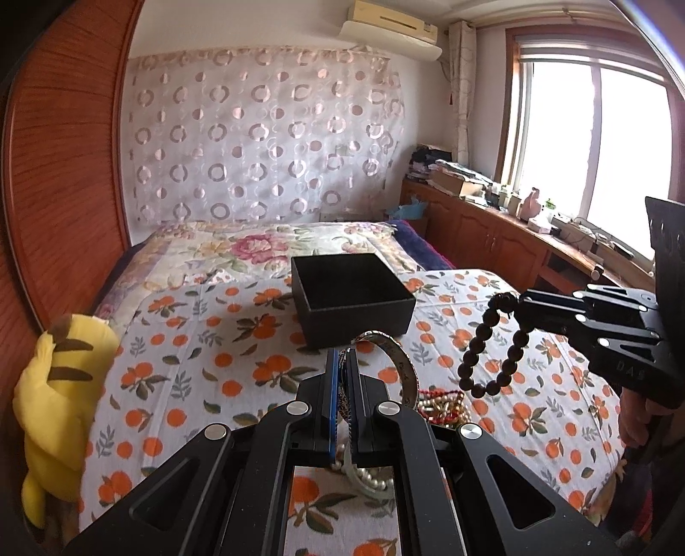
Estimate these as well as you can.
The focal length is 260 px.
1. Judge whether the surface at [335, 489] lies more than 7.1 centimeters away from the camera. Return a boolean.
True
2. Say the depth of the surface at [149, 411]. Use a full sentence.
The photo places the surface at [149, 411] at a depth of 18.9 centimeters.
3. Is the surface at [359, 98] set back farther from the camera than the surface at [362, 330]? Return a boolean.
True
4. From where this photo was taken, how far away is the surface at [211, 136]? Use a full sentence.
The estimated depth of the surface at [211, 136] from the camera is 156.9 centimeters.
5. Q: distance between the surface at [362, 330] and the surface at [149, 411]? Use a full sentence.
The surface at [149, 411] lies at a distance from the surface at [362, 330] of about 25.2 centimeters.
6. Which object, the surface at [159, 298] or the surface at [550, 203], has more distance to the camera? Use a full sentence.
Of the two, the surface at [159, 298] and the surface at [550, 203], the farther is the surface at [550, 203].
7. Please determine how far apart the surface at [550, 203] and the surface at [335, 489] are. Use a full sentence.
The distance from the surface at [550, 203] to the surface at [335, 489] is 186.2 centimeters.
